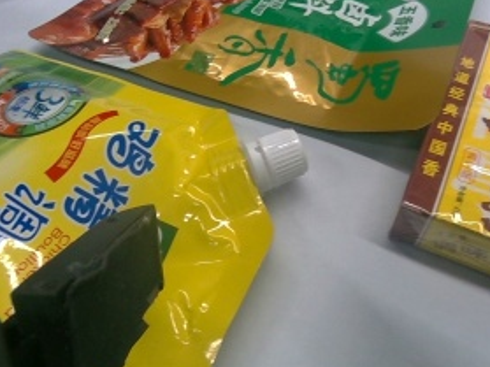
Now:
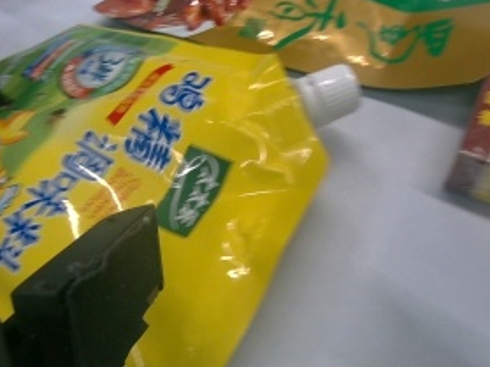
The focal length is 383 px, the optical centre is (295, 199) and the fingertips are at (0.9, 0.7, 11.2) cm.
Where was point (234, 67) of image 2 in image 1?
[182, 120]
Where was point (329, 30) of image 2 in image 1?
[278, 67]
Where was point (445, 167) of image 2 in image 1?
[391, 214]
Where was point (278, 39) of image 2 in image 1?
[226, 74]
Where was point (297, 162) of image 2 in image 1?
[245, 230]
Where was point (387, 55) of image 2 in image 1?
[335, 95]
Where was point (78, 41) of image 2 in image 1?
[10, 70]
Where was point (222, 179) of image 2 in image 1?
[167, 247]
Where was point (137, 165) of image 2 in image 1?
[76, 226]
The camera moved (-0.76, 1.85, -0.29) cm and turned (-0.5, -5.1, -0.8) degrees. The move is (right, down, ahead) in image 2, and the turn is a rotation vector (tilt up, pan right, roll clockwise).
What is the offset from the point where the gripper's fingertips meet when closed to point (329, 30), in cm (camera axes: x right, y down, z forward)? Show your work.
Same point in image 1: (278, 67)
Lens distortion: small
With the camera's turn undone = (278, 67) rotated by (0.5, 5.1, 0.8) degrees = (314, 63)
Parallax in y = 63 - 30 = 33 px
Pixels from centre = 63 - 199 = -136 px
Depth = (focal length * move down - pixels from centre * move ahead) / parallax = (383 * 1.85 - (-136) * (-0.29)) / 33 = (708.55 - 39.44) / 33 = 669.11 / 33 = 20.3 cm
Right of the camera = (x - centre x) * depth / focal length = (329 - 295) * 20.3 / 383 = 1.8 cm
Down from the camera = (y - centre y) * depth / focal length = (30 - 199) * 20.3 / 383 = -9.0 cm
Offset = (right, down, depth) - fingertips = (1.8, -9.0, 20.3) - (0.9, 0.7, 11.2) = (0.9, -9.7, 9.1) cm
Would closing now pinch that exact spot? no
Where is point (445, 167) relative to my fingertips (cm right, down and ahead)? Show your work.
Same point in image 1: (391, 214)
Lens distortion: small
With the camera's turn undone = (391, 214) rotated by (0.5, 5.1, 0.8) degrees = (428, 213)
Parallax in y = 213 - 167 = 46 px
Pixels from centre = 213 - 199 = 14 px
Depth = (focal length * move down - pixels from centre * move ahead) / parallax = (383 * 1.85 - 14 * (-0.29)) / 46 = (708.55 - (-4.06)) / 46 = 712.61 / 46 = 15.5 cm
Right of the camera = (x - centre x) * depth / focal length = (445 - 295) * 15.5 / 383 = 6.1 cm
Down from the camera = (y - centre y) * depth / focal length = (167 - 199) * 15.5 / 383 = -1.3 cm
Offset = (right, down, depth) - fingertips = (6.1, -1.3, 15.5) - (0.9, 0.7, 11.2) = (5.2, -2.0, 4.3) cm
Would closing now pinch that exact spot? no
